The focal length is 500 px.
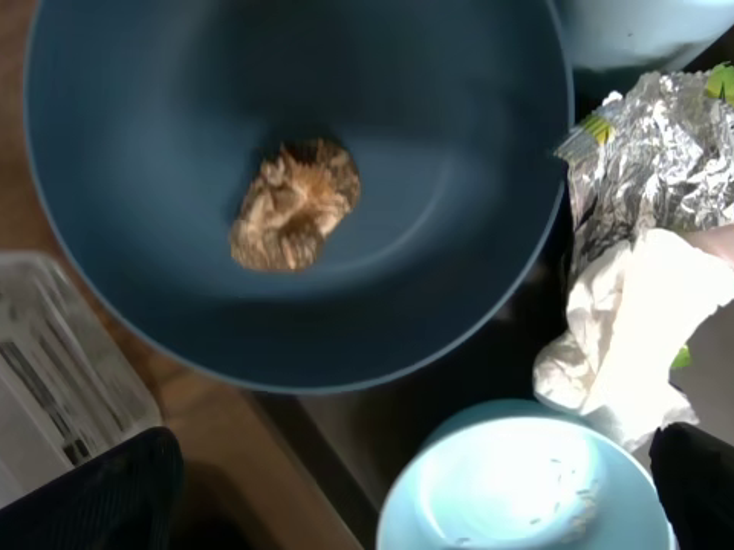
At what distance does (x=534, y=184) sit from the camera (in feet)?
0.601

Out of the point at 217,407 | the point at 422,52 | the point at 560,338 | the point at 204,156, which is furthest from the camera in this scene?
the point at 217,407

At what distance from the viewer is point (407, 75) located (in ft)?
0.712

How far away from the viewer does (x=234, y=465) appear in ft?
0.864

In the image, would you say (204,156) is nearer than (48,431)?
No

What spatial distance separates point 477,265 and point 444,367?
0.062 m

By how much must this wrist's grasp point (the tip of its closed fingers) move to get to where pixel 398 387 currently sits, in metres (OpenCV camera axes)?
(0.007, 0.021, 0.148)

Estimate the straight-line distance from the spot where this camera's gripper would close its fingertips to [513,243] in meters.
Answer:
0.113

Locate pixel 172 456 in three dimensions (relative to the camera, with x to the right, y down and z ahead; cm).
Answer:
(-3.6, 3.4, 9.8)

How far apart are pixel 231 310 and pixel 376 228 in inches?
2.90

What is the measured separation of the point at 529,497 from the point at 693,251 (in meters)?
0.142

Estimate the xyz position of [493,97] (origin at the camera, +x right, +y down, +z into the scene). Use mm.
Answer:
(53, -74, 201)

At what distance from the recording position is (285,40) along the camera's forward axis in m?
0.223

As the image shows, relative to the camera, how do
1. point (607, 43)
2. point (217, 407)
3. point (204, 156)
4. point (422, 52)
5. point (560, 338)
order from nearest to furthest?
point (607, 43) → point (560, 338) → point (422, 52) → point (204, 156) → point (217, 407)

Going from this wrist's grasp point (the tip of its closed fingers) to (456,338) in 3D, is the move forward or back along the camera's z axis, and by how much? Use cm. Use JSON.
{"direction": "forward", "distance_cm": 9.0}

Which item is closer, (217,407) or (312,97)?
(312,97)

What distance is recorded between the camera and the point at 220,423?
0.261 metres

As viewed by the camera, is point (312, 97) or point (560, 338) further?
point (312, 97)

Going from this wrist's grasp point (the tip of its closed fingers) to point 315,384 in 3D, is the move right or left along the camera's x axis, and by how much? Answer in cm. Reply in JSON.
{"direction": "left", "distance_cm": 2.9}

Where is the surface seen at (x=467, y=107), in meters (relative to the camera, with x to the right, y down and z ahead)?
(0.043, -0.072, 0.211)

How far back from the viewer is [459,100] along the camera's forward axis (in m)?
0.212

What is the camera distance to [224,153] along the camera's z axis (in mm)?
235

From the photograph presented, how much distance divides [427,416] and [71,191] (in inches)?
7.09

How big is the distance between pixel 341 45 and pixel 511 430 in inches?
7.50

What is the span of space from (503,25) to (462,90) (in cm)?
3.2

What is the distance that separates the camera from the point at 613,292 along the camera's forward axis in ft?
0.552

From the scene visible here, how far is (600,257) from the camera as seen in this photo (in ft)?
0.557
